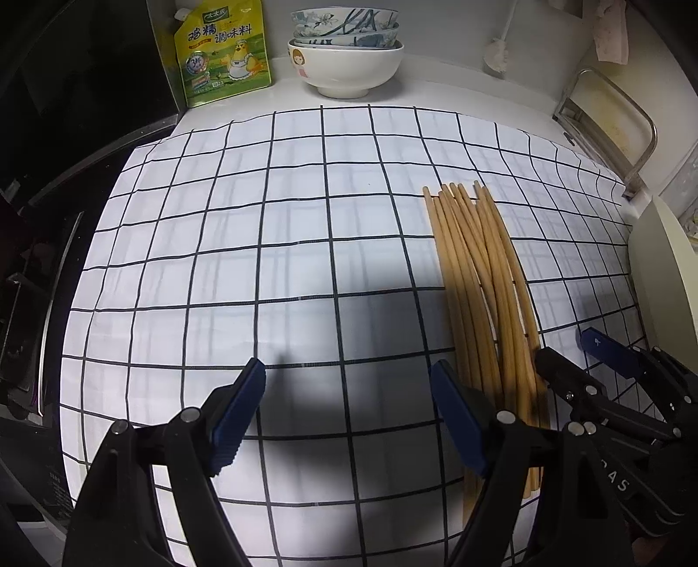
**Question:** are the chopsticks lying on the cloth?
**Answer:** yes, they are

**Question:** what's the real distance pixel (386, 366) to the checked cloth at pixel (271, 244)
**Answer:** approximately 0.105 m

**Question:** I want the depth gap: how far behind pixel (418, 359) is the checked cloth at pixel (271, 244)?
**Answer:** approximately 0.026 m

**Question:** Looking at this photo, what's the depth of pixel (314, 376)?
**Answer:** approximately 0.137 m

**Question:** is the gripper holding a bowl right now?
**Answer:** no, it isn't

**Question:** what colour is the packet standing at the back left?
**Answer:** it's mostly yellow and green.

